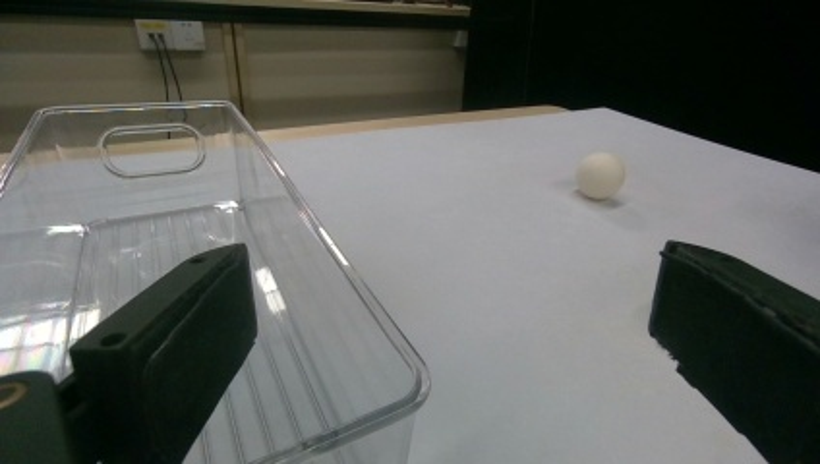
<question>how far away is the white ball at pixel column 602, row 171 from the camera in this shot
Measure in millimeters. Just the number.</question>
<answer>341</answer>
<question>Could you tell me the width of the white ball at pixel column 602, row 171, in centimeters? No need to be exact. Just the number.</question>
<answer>4</answer>
